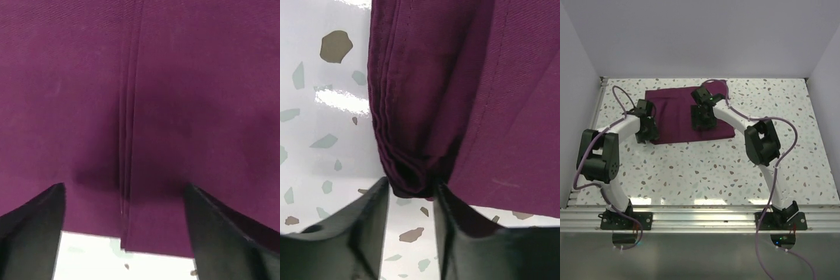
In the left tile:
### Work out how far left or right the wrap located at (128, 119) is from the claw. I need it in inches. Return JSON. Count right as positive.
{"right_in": 0.1}

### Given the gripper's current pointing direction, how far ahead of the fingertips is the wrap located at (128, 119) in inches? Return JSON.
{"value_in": 0.9}

